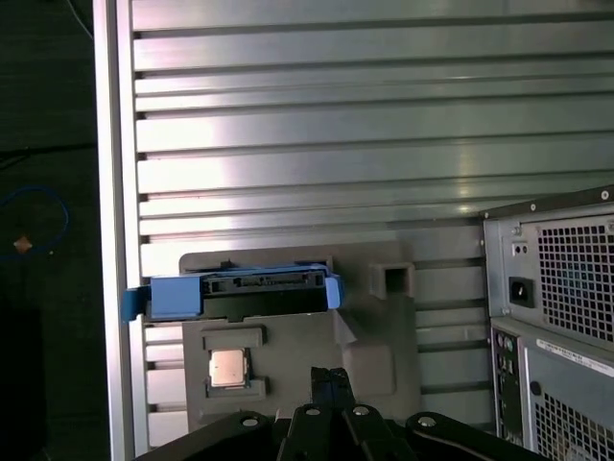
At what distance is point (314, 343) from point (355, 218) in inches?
4.86

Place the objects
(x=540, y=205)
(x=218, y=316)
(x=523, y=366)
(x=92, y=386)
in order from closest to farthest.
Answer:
(x=218, y=316) < (x=540, y=205) < (x=523, y=366) < (x=92, y=386)

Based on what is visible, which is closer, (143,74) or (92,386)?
(143,74)

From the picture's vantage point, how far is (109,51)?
0.363m

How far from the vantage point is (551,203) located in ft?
0.853

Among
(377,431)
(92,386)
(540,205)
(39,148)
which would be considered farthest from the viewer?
(92,386)

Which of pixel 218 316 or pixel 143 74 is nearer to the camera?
pixel 218 316

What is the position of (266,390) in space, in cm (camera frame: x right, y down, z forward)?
(-3.7, 14.1, 34.2)

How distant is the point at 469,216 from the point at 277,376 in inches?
9.37

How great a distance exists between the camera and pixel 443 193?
367mm

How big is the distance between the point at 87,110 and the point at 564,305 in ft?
4.362

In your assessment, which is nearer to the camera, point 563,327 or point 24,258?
point 563,327

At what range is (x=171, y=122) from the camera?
0.363 meters

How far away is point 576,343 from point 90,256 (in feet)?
4.060

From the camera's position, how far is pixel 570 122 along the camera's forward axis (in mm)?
372

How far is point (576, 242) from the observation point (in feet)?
0.854

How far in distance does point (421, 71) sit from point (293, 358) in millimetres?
302

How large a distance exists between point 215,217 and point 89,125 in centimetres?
105.5

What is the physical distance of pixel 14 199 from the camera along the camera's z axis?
1.160 metres

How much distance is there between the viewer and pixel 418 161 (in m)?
0.367

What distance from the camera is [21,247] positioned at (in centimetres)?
115.4

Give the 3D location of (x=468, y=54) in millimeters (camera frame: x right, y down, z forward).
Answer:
(159, -178, 370)

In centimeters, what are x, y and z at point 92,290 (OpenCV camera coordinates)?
(-65.7, 17.1, 115.2)
